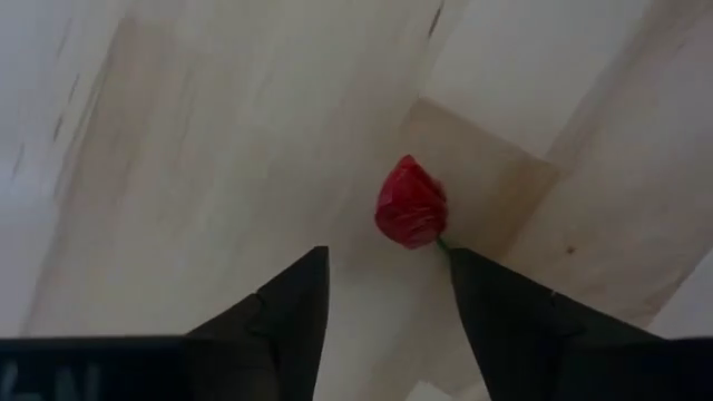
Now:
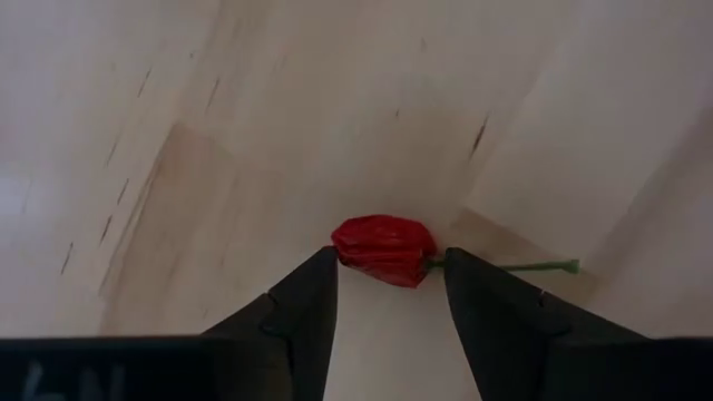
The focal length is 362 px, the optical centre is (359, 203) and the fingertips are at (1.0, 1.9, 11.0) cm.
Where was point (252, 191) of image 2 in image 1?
[203, 85]
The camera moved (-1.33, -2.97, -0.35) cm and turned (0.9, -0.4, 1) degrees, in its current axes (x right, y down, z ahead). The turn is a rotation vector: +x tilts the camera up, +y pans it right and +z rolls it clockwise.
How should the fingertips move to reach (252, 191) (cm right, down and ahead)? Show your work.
Match in image 1: (203, 85)
Lens distortion: small
Corrected for the turn = (203, 85) rotated by (-0.9, 0.4, -1) degrees = (205, 94)
Parallax in y = 94 - 191 = -97 px
Pixels from centre = 94 - 203 = -109 px
Depth = (focal length × move down - pixels from centre × move ahead) / parallax = (362 × (-2.97) - (-109) × (-0.35)) / (-97) = (-1075.14 - 38.15) / (-97) = -1113.29 / (-97) = 11.5 cm
Right of the camera = (x - centre x) × depth / focal length = (252 - 359) × 11.5 / 362 = -3.4 cm
Down from the camera = (y - centre y) × depth / focal length = (191 - 203) × 11.5 / 362 = -0.4 cm
From the fingertips = (right, down, depth) - fingertips = (-3.4, -0.4, 11.5) - (1.0, 1.9, 11.0) = (-4.4, -2.3, 0.5) cm
Between the fingers? no
